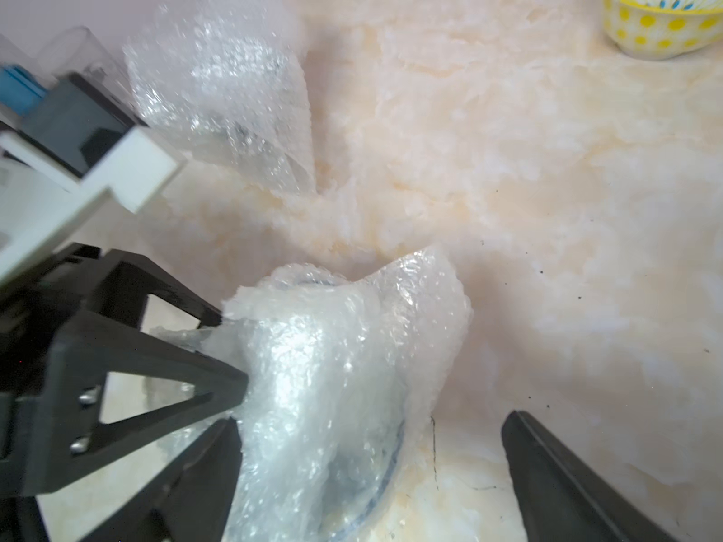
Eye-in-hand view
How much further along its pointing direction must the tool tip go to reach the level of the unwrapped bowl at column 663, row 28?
19.4 centimeters
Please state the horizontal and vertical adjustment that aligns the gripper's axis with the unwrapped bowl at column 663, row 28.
19.9 centimeters to the right / 12.9 centimeters up
